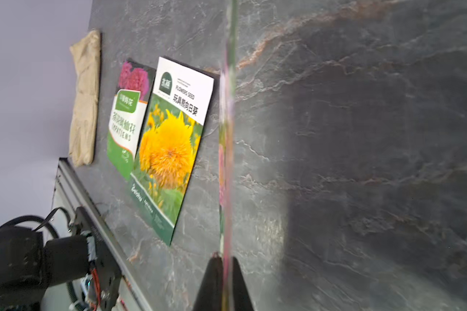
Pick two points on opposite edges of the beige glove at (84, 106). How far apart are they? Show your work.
Real size ≈ 24.2 cm
Endpoints: (84, 164), (85, 37)
Size in pixels = √((85 − 84)² + (164 − 37)²) = 127 px
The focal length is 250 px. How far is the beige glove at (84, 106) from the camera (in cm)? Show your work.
Distance from the camera = focal length × real size / size in pixels = 250 × 24.2 / 127 = 47.6 cm
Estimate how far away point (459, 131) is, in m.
0.113
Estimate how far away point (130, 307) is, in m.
0.315
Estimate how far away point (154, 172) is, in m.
0.293
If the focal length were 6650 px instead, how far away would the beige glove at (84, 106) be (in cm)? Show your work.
Distance from the camera = focal length × real size / size in pixels = 6650 × 24.2 / 127 = 1267.2 cm
